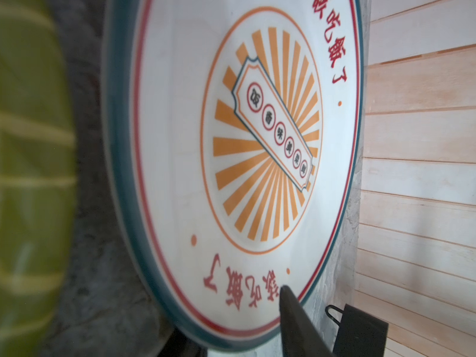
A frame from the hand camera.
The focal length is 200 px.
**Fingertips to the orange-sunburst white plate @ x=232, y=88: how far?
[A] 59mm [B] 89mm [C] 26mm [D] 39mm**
[B]

